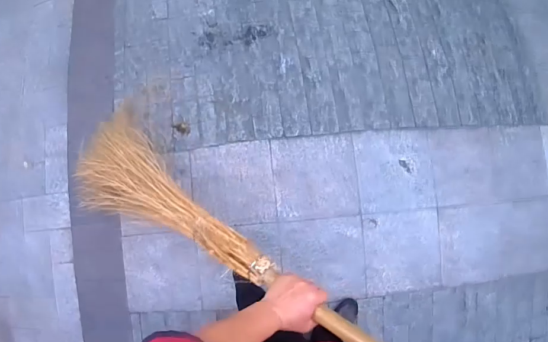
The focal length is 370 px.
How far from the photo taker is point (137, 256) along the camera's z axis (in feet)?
4.308

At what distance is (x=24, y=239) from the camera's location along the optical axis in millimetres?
1345

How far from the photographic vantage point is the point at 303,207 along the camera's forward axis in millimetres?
1297

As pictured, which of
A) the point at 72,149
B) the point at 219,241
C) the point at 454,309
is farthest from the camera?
the point at 72,149

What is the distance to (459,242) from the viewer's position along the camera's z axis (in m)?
1.271

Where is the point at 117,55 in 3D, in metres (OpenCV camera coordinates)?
(-0.660, -0.527, 1.438)

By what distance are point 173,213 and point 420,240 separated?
92.8 centimetres

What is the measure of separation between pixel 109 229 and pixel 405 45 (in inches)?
56.72

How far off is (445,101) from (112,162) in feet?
4.064

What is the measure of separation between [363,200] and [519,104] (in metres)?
0.885

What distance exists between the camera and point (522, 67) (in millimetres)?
1378

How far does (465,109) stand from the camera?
1.343 metres

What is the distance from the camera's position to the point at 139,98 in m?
1.407

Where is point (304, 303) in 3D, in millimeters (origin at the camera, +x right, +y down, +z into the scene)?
(51, 199, 532)

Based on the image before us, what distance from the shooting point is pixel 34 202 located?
137.3 cm

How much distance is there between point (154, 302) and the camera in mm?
1291

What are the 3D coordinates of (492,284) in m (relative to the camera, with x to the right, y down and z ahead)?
(0.906, 0.411, 1.238)

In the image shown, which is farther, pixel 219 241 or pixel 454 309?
pixel 454 309

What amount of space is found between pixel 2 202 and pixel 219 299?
3.760 feet

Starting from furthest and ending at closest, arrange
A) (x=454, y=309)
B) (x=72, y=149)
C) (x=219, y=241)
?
(x=72, y=149) > (x=454, y=309) > (x=219, y=241)

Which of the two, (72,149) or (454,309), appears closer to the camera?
(454,309)

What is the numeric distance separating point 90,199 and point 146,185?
279 mm
